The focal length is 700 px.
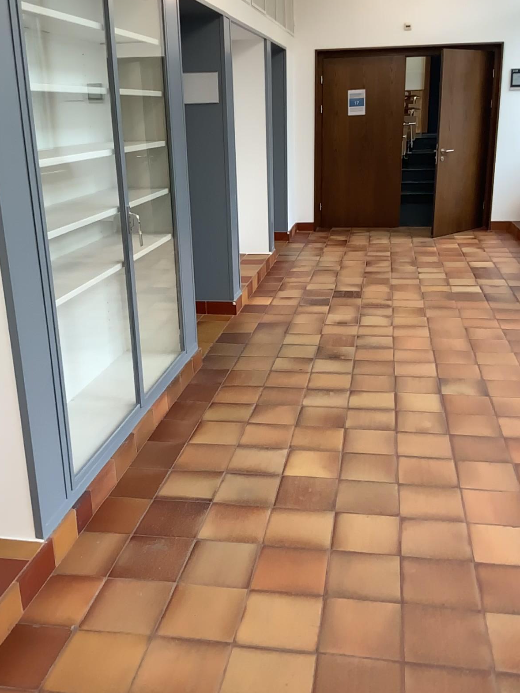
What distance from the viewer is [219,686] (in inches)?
77.6

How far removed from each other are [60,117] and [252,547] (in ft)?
7.11

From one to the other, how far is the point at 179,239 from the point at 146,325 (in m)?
0.52

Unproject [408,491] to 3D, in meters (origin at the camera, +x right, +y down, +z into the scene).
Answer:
(0.61, 0.60, 2.92)

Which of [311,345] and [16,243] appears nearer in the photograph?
[16,243]

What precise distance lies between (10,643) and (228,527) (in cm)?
87

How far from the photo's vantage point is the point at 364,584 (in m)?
2.36

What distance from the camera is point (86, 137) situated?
3341mm

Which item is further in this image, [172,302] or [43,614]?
[172,302]

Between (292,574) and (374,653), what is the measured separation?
434 mm

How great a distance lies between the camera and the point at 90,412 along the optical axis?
3251mm

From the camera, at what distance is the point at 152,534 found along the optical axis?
2662mm

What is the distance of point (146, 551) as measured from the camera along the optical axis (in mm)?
2561

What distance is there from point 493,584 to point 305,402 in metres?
1.65

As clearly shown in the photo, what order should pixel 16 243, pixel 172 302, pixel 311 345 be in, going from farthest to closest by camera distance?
pixel 311 345
pixel 172 302
pixel 16 243

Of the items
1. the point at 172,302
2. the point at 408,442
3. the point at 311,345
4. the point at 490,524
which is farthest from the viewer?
the point at 311,345

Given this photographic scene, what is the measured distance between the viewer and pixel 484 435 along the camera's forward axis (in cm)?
341

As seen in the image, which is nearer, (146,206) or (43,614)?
(43,614)

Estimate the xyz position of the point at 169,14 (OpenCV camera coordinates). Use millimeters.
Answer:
(-462, -1693, 3530)

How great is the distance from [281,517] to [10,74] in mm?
1833

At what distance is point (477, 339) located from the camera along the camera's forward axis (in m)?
4.76

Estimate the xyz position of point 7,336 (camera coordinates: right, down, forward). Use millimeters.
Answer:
(-802, -34, 2227)

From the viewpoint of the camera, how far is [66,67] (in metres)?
3.28
